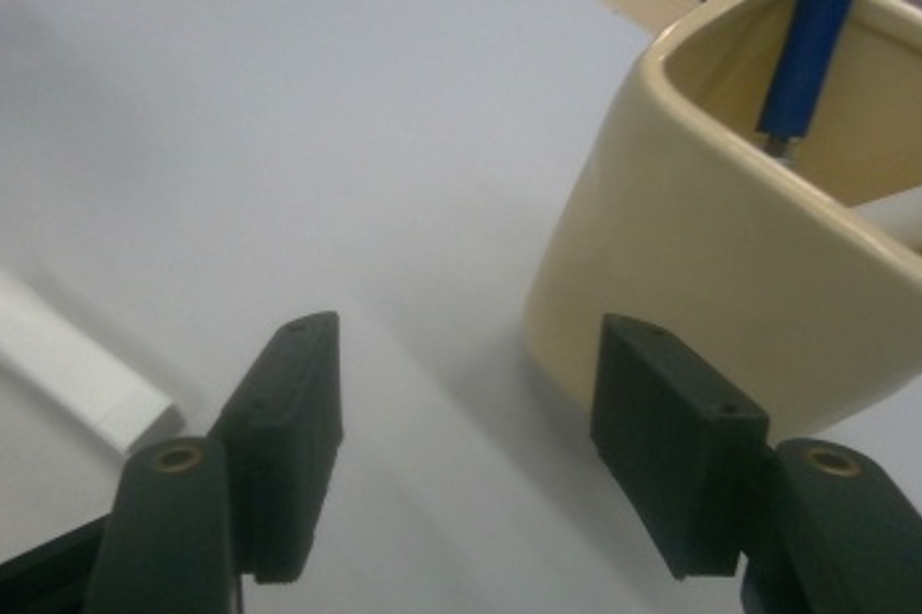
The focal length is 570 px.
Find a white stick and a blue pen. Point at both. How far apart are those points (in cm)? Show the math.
White stick: at (920, 209), depth ≈ 11.2 cm
Blue pen: at (804, 67), depth ≈ 13.7 cm
Difference in the image plane ≈ 3.9 cm
Depth difference = 13.7 − 11.2 = 2.5 cm
Total distance = √(difference in the image plane² + depth difference²) = √(3.9² + 2.5²) = 4.6 cm
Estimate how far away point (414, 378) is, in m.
0.198
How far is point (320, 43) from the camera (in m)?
0.289
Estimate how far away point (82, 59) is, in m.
0.268
